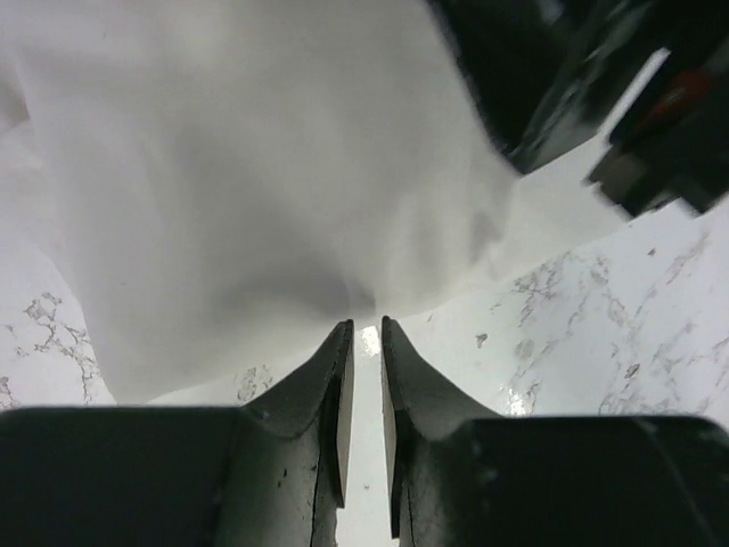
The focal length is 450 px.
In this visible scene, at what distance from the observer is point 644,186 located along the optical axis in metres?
0.064

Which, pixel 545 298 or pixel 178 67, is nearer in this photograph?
pixel 178 67

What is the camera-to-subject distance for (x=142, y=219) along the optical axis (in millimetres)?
163

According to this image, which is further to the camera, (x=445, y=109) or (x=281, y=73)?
(x=445, y=109)

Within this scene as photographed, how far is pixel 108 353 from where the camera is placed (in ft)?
0.576

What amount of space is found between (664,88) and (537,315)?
0.190 meters

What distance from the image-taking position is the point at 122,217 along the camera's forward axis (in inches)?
6.32

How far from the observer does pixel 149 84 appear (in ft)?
0.491

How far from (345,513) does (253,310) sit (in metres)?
0.136

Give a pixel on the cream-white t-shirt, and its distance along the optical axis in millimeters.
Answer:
(228, 171), 167 millimeters

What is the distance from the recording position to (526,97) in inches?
3.12

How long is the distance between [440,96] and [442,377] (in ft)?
0.428

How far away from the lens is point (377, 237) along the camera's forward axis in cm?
19.5

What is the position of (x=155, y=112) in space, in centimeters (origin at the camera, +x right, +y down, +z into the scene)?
(-7.4, -5.6, 15.3)

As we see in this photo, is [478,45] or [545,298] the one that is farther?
[545,298]

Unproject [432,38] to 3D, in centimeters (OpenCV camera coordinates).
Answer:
(2.4, -9.3, 17.5)

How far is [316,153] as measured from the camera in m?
0.176

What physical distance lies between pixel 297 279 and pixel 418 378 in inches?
4.20
